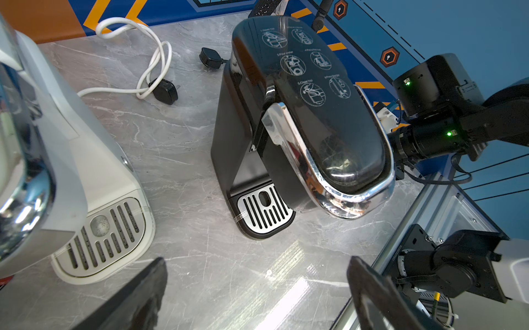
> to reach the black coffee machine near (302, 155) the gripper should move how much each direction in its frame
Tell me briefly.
Travel 31mm to the right, 32mm up and 59mm forward.
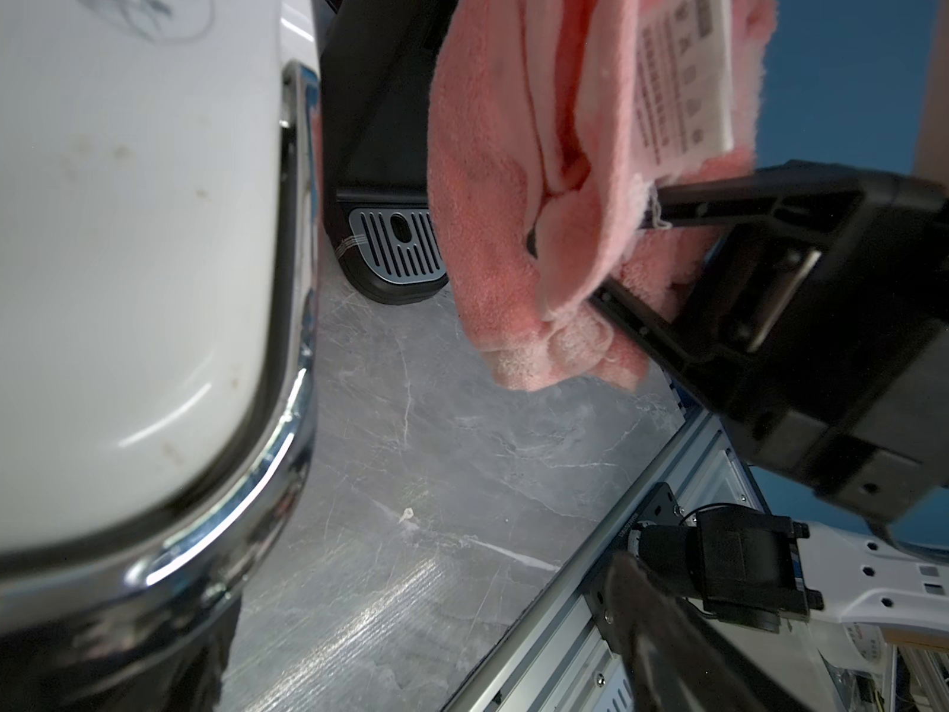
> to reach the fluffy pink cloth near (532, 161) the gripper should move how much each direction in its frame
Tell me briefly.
Travel 32mm to the right, 81mm up and 68mm forward.
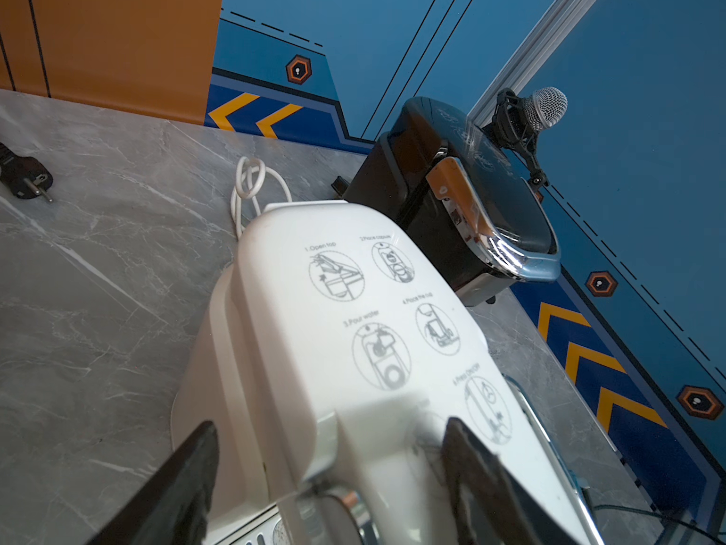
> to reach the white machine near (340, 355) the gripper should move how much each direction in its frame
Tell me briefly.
Travel 3mm to the right, 13mm up and 18mm forward.
